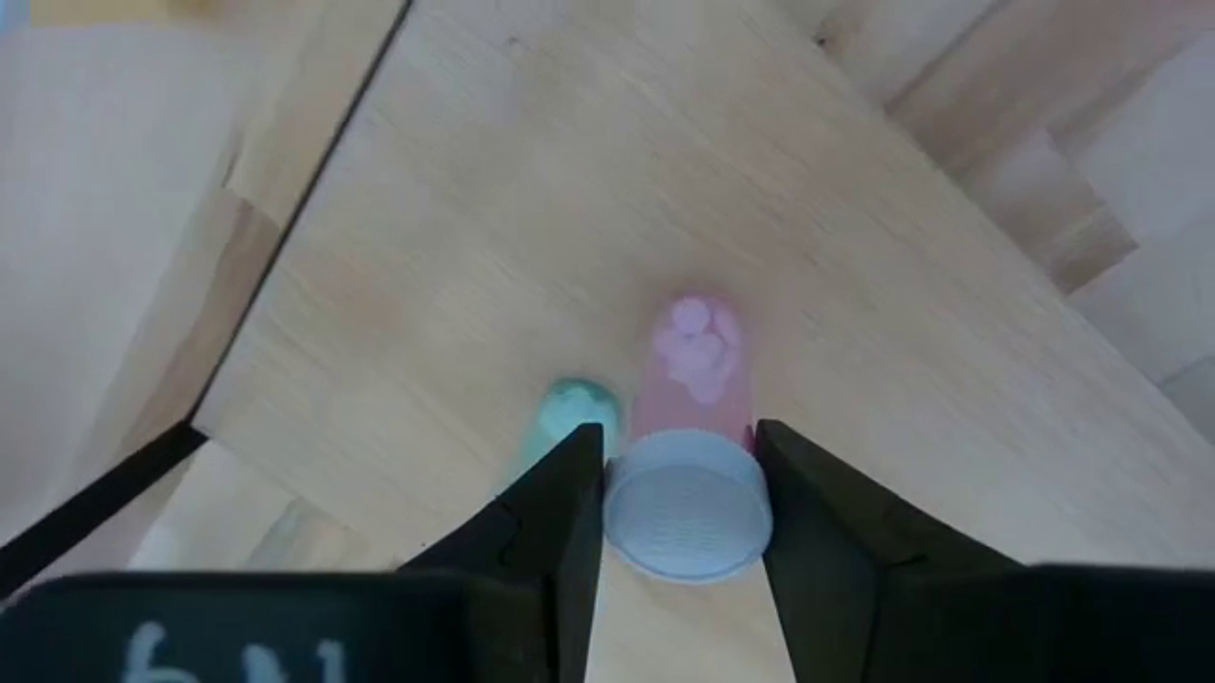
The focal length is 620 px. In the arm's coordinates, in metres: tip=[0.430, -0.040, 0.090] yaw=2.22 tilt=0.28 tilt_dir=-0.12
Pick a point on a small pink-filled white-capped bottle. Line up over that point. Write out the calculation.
Small pink-filled white-capped bottle: pixel (686, 505)
Going straight down, the gripper lands at: (671, 448)
Offset right in the picture ≈ 0.004 m
Offset up in the picture ≈ 0.007 m (as if seen from straight overhead; perspective puts the point's pixel below the landing spot)
Picture right, in the arm's axes = (cos(yaw), sin(yaw)) = (cos(2.22), sin(2.22)) = (-0.605, 0.797)
Picture up, in the arm's axes = (-sin(yaw), cos(yaw)) = (-0.797, -0.605)
Move = offset right * picture right + offset up * picture up = 0.004 * (-0.605, 0.797) + 0.007 * (-0.797, -0.605) = (-0.008, -0.001) m
Target = tip + move = (0.430, -0.040) + (-0.008, -0.001) = (0.422, -0.041) m
Length of the move = sqrt((-0.008)^2 + (-0.001)^2) = 0.008 m
Already lined up (within 0.02 m)? 0.008 < 0.02, so yes
